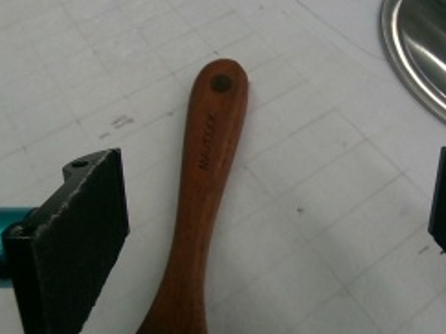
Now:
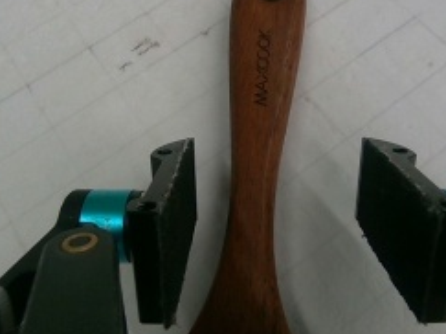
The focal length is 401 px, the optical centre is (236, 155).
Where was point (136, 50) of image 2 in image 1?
[114, 124]
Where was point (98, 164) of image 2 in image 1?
hidden
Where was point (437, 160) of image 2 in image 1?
[346, 219]
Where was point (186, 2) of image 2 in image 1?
[157, 90]
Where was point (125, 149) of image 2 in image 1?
hidden
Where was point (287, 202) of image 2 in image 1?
[222, 248]
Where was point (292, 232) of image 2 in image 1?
[224, 272]
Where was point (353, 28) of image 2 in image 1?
[286, 114]
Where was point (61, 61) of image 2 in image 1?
[53, 130]
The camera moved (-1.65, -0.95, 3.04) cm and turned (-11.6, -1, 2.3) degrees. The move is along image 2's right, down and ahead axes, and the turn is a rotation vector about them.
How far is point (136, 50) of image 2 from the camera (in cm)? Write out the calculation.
In image 1: (114, 124)
Lens distortion: small
Corrected for the turn = (114, 124) rotated by (11.6, 1, -2.3) degrees = (115, 45)
Parallax in x = 115 - 136 = -21 px
Pixels from centre = 115 - 236 = -121 px
Depth = (focal length · move right - pixels from centre · move ahead) / parallax = (401 · (-1.65) - (-121) · 3.04) / (-21) = (-661.65 - (-367.84)) / (-21) = -293.81 / (-21) = 14.0 cm
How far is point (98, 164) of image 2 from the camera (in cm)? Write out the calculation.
In image 1: hidden, so can't triangulate
Depth ≈ 12.3 cm
